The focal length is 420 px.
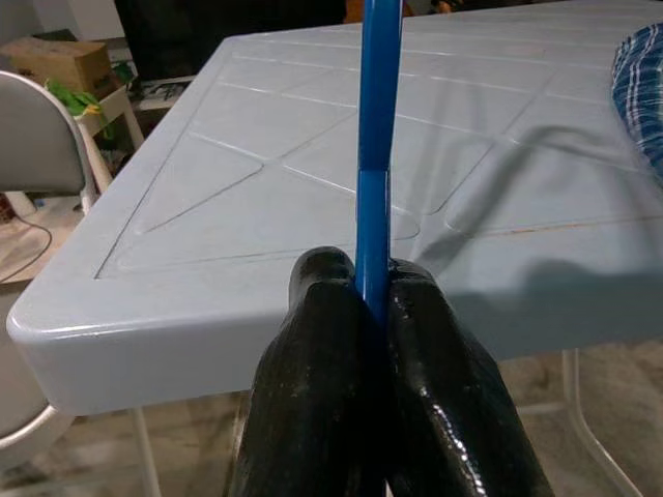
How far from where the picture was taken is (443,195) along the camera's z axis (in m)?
0.225

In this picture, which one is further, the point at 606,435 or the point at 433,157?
the point at 606,435

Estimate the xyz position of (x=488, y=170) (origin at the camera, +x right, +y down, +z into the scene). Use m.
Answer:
(0.088, -0.047, 0.244)

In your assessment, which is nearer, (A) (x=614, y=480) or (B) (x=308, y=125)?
(B) (x=308, y=125)

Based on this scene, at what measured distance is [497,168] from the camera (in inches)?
9.67

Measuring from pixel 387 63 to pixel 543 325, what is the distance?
0.134 meters

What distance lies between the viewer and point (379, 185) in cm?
8.9

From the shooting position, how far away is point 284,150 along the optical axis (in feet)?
0.957

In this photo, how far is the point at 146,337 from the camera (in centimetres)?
16.1

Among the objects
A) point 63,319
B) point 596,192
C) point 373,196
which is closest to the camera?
point 373,196

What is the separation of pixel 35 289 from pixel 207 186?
10.5 centimetres

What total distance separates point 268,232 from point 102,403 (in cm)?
10.2

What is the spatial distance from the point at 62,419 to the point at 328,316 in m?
0.618

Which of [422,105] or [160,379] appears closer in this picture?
[160,379]

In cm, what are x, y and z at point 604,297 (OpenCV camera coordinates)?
(10.7, 1.9, 16.8)

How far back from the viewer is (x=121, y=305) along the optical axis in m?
0.171

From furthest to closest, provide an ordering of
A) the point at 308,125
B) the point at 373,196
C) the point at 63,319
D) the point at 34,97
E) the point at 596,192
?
the point at 34,97
the point at 308,125
the point at 596,192
the point at 63,319
the point at 373,196

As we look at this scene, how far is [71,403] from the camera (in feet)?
0.563

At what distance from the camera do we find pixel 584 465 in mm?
810

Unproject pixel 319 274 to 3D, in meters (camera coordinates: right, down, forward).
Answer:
(-0.003, 0.005, 0.086)

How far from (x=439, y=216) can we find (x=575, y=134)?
141 mm

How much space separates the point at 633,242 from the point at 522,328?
6.4 centimetres

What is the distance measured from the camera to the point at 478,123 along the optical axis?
30.4cm
